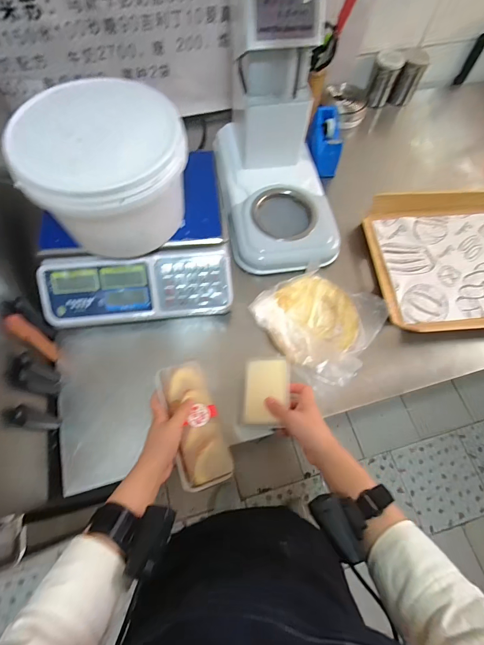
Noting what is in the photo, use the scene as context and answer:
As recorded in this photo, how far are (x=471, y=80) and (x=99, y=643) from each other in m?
1.475

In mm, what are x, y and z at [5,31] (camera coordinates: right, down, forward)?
(-435, -536, 597)

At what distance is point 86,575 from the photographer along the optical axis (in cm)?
32.1

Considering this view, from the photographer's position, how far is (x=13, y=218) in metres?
0.577

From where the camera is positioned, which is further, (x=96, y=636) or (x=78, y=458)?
(x=78, y=458)

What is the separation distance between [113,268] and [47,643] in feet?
1.542

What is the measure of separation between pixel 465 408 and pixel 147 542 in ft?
4.661

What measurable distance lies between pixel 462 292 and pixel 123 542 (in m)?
0.725

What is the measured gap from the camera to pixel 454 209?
737 millimetres

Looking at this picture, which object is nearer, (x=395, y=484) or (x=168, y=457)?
(x=168, y=457)

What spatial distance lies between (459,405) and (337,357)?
1.085 metres

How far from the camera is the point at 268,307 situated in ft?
1.963

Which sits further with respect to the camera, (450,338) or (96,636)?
(450,338)

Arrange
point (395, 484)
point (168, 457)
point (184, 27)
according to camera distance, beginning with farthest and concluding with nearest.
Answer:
point (395, 484)
point (184, 27)
point (168, 457)

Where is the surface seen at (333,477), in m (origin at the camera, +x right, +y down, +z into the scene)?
(0.114, 0.193, 0.405)

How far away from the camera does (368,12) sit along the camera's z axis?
0.741m

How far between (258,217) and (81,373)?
0.460m

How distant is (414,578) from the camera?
1.042ft

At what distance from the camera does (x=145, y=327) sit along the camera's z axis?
2.011 ft

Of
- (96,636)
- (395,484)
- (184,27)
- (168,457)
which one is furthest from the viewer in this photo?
(395,484)

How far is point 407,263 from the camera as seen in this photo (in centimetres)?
69.1

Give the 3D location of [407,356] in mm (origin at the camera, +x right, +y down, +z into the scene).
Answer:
(315, 64, 618)

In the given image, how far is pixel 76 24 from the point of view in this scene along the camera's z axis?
2.038ft
